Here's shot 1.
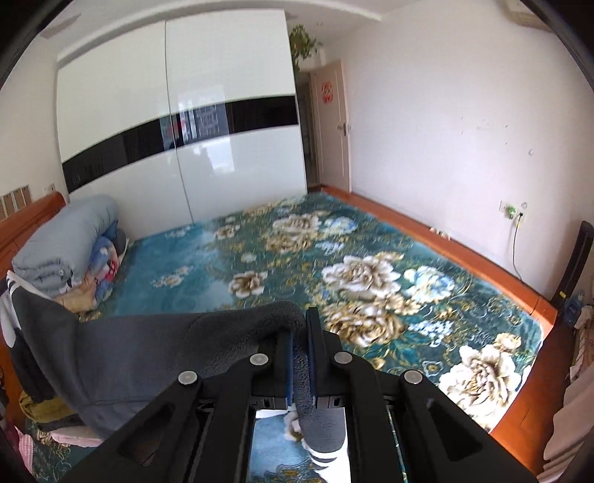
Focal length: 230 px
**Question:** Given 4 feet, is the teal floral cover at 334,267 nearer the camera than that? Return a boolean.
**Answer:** true

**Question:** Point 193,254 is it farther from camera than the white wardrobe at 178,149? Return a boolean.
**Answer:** false

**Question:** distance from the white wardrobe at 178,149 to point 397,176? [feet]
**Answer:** 7.2 feet

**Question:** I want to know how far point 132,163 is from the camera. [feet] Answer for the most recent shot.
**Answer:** 4.4 feet

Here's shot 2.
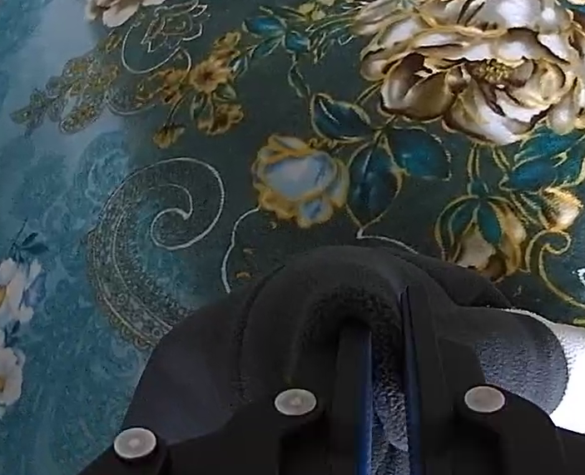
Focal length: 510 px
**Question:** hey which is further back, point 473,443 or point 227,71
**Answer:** point 227,71

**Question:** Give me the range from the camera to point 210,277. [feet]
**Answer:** 1.3 feet

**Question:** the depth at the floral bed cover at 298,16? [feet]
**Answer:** 1.5 feet

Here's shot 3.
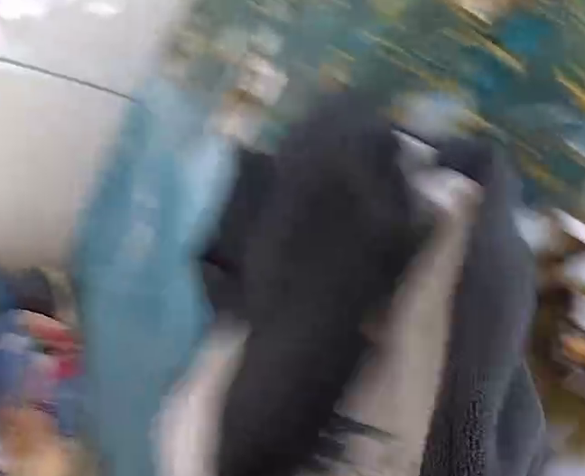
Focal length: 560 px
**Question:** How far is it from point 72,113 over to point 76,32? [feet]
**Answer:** 0.9 feet

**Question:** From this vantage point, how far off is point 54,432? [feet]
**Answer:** 3.6 feet

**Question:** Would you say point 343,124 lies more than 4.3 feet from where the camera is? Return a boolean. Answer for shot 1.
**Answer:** true

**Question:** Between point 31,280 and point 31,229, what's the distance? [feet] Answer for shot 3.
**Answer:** 1.2 feet

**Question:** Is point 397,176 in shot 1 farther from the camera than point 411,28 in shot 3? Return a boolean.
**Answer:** true

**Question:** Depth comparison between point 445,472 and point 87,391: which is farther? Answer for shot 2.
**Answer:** point 87,391

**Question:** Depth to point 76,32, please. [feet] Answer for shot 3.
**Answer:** 5.2 feet

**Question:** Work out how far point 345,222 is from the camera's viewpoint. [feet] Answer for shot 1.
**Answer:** 4.0 feet

